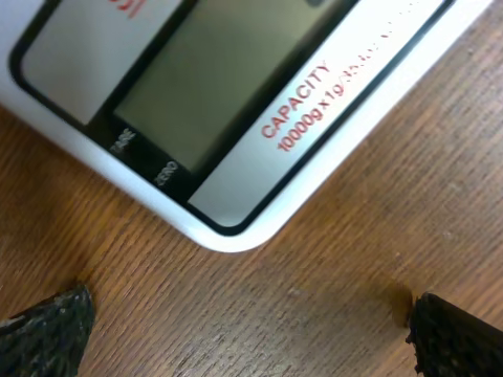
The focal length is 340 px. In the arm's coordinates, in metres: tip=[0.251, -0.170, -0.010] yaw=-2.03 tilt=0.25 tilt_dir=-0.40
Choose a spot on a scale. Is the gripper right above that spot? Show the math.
Scale: at (212, 98)
Where the gripper would land: (255, 302)
Error right in the image: about -0.009 m
Error up in the image: about 0.056 m
Image right, in the arm's axes = (cos(yaw), sin(yaw)) = (cos(-2.03), sin(-2.03)) = (-0.443, -0.896)
Image up, in the arm's axes = (-sin(yaw), cos(yaw)) = (0.896, -0.443)
Move = error right * image right + error up * image up = -0.009 * (-0.443, -0.896) + 0.056 * (0.896, -0.443) = (0.054, -0.017) m
Target = tip + move = (0.251, -0.170) + (0.054, -0.017) = (0.305, -0.187) m
Length of the move = sqrt(0.054^2 + (-0.017)^2) = 0.057 m
Lined up (within 0.02 m)? 0.057 >= 0.02, so no
